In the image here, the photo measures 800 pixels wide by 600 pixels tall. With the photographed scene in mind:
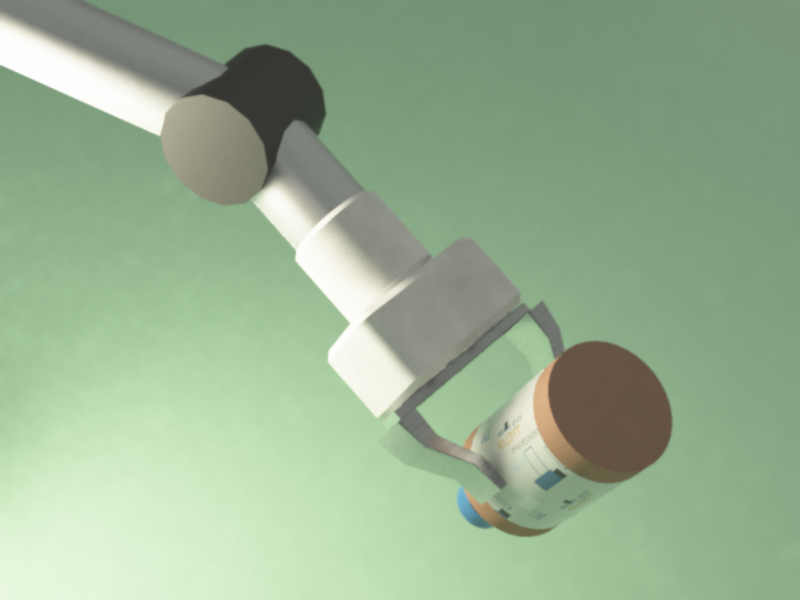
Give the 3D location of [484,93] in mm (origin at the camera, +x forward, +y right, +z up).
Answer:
(1553, 97, 237)

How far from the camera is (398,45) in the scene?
162.5 cm

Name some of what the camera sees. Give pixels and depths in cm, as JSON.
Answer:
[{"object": "bottle", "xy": [569, 438], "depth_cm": 61.1}]

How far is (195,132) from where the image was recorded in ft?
2.240

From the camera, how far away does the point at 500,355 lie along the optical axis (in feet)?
3.852

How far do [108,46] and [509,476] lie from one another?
0.962 feet

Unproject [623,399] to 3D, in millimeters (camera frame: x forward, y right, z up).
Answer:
(633, 105, -47)

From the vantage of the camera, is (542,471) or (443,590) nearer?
(542,471)

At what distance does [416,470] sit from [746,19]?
101.2 cm

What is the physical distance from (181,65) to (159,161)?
68.6 cm

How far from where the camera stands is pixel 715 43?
1.731 meters

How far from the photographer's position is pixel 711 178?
145.7 centimetres

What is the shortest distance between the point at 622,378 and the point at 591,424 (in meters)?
0.032

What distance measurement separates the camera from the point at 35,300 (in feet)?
3.813

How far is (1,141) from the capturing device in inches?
53.42

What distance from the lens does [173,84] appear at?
0.684 meters

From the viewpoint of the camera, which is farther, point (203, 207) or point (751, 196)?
point (751, 196)

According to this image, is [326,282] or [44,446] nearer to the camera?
[326,282]
